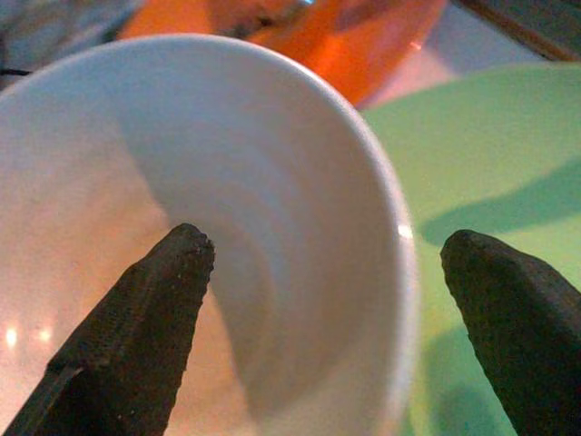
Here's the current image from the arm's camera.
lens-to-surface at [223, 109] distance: 0.126 metres
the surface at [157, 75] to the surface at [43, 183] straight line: 0.058 metres
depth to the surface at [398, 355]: 0.075 metres
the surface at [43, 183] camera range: 0.133 metres
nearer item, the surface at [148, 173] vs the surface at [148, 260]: the surface at [148, 260]
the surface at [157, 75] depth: 0.120 metres
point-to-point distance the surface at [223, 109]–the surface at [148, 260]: 0.066 metres
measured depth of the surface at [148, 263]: 0.078 metres
